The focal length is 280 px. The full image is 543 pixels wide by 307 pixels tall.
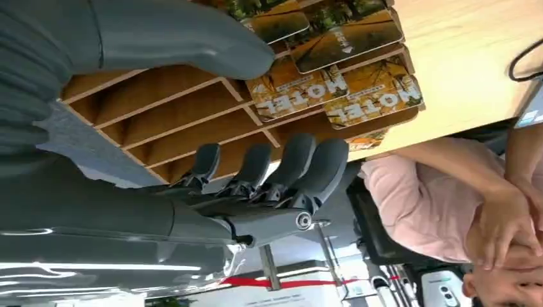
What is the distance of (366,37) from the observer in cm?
19.3

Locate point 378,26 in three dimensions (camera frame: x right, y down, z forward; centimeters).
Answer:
(7.5, -9.1, 19.3)

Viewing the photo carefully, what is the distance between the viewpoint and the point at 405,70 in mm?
231

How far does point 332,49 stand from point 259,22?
0.176ft

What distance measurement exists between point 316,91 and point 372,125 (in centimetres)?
6.9

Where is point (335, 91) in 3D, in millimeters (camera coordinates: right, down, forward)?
(49, -49, 212)

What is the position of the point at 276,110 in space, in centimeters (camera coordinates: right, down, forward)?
(0.4, -3.5, 21.5)

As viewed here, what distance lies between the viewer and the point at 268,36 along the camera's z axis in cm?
18.2

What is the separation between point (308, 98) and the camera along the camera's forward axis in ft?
0.700

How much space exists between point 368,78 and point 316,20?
67 mm

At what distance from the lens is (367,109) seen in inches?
8.97

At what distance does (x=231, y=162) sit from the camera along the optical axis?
254 mm

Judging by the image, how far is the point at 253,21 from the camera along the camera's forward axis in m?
0.185

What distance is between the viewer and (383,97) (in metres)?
0.228

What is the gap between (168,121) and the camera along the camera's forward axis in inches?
9.13

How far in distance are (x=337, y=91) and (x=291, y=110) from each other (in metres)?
0.038
